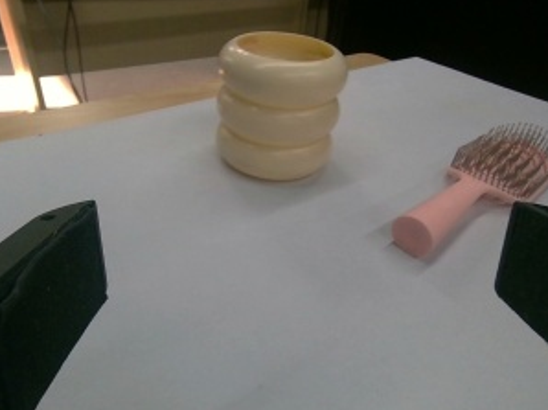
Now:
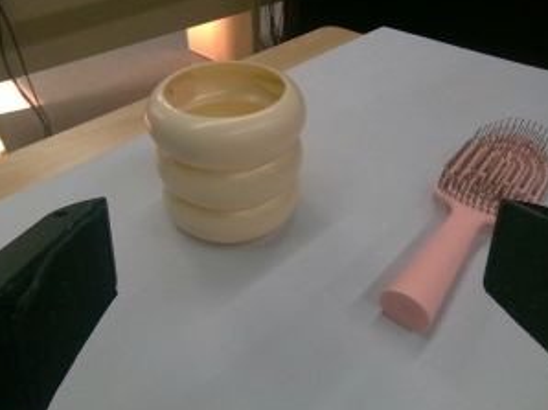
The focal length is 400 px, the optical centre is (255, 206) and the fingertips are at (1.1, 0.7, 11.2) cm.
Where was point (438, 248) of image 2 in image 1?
[446, 197]
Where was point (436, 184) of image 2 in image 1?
[449, 165]
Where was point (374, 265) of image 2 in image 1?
[388, 212]
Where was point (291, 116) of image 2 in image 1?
[335, 74]
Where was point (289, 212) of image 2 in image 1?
[320, 164]
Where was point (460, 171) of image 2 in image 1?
[471, 154]
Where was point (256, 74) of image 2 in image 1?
[309, 47]
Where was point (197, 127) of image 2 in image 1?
[260, 67]
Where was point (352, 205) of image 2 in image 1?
[373, 171]
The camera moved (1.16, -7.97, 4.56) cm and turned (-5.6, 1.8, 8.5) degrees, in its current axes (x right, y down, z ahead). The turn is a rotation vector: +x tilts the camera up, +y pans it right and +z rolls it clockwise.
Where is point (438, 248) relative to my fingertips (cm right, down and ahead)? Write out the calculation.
Match in image 1: (446, 197)
Lens distortion: small
With the camera's turn undone = (446, 197) rotated by (5.6, -1.8, -8.5) degrees = (426, 131)
Disparity in y = 131 - 248 = -117 px
Pixels from centre = 131 - 206 = -75 px
Depth = (focal length * move down - pixels from centre * move ahead) / disparity = (400 * (-7.97) - (-75) * 4.56) / (-117) = (-3188 - (-342)) / (-117) = -2846 / (-117) = 24.3 cm
Right of the camera = (x - centre x) * depth / focal length = (438 - 255) * 24.3 / 400 = 11.1 cm
Down from the camera = (y - centre y) * depth / focal length = (248 - 206) * 24.3 / 400 = 2.6 cm
Offset = (right, down, depth) - fingertips = (11.1, 2.6, 24.3) - (1.1, 0.7, 11.2) = (10.0, 1.9, 13.1) cm
Is that point where the fingertips would close? no
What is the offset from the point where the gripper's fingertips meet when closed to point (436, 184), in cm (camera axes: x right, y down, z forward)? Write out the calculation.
Match in image 1: (449, 165)
Lens distortion: small
With the camera's turn undone = (449, 165) rotated by (5.6, -1.8, -8.5) degrees = (426, 98)
Disparity in y = 98 - 184 = -86 px
Pixels from centre = 98 - 206 = -108 px
Depth = (focal length * move down - pixels from centre * move ahead) / disparity = (400 * (-7.97) - (-108) * 4.56) / (-86) = (-3188 - (-492.48)) / (-86) = -2695.52 / (-86) = 31.3 cm
Right of the camera = (x - centre x) * depth / focal length = (436 - 255) * 31.3 / 400 = 14.2 cm
Down from the camera = (y - centre y) * depth / focal length = (184 - 206) * 31.3 / 400 = -1.7 cm
Offset = (right, down, depth) - fingertips = (14.2, -1.7, 31.3) - (1.1, 0.7, 11.2) = (13.1, -2.4, 20.1) cm
Is that point where the fingertips would close? no
